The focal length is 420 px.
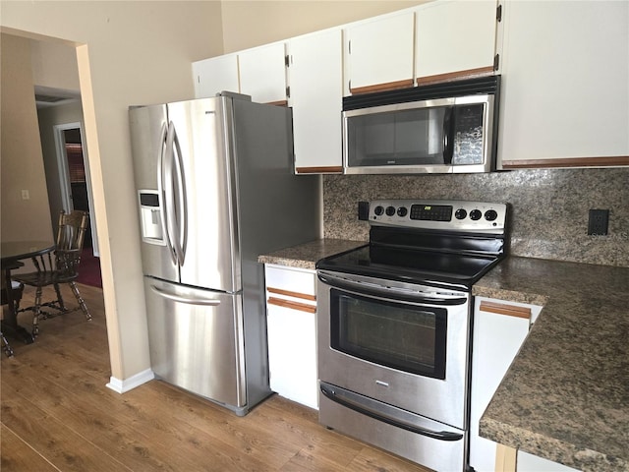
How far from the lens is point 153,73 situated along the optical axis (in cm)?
273

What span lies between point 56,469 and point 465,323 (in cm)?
201

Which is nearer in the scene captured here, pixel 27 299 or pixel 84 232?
pixel 84 232

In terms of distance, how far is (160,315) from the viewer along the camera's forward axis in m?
2.65

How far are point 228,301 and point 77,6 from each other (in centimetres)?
181

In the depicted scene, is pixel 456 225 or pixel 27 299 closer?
pixel 456 225

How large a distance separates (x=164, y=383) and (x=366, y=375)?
148 cm

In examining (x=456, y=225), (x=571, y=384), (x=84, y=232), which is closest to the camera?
(x=571, y=384)

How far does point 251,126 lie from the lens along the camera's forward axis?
2283 mm

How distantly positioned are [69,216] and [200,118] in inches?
103

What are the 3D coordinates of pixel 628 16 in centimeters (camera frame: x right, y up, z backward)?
(115, 80, -154)

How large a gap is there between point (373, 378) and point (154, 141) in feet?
5.80

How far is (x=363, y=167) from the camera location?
7.20 feet

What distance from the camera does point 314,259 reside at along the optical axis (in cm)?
227

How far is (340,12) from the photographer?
8.69 ft

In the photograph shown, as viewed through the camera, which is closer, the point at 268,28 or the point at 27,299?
the point at 268,28

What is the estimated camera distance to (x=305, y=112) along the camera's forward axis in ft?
8.02

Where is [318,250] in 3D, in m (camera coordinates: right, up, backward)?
(0.03, -0.08, -2.49)

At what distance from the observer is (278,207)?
2.50m

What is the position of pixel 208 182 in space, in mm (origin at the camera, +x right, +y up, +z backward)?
(-559, 284, -2242)

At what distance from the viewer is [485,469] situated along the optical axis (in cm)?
182

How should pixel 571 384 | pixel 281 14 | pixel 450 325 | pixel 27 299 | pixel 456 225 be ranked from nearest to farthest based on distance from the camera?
1. pixel 571 384
2. pixel 450 325
3. pixel 456 225
4. pixel 281 14
5. pixel 27 299

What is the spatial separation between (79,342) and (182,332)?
1.50 m
